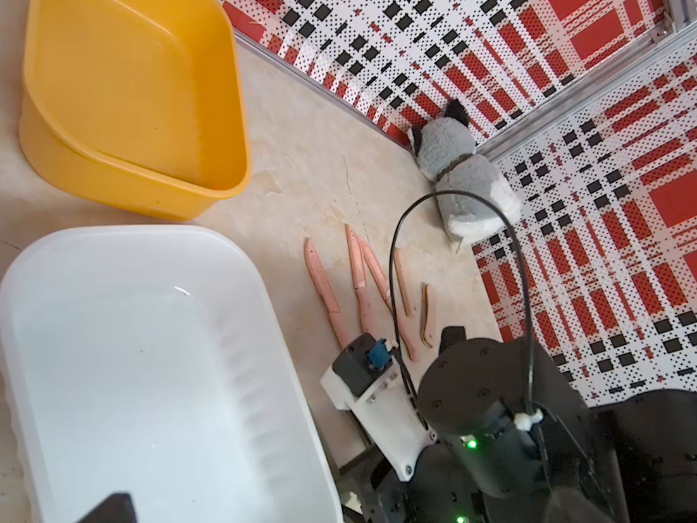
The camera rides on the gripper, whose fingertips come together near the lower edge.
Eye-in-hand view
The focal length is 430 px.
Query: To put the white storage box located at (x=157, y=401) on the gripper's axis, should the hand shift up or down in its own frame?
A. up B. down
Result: B.
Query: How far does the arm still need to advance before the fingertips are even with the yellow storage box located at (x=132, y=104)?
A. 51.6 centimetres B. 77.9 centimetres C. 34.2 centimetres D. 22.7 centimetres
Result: C.
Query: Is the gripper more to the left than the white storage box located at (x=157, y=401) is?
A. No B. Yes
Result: A.
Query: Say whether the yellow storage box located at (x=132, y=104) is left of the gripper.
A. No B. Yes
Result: B.
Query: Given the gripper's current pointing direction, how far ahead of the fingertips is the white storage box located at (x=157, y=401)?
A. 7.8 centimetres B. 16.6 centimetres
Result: B.
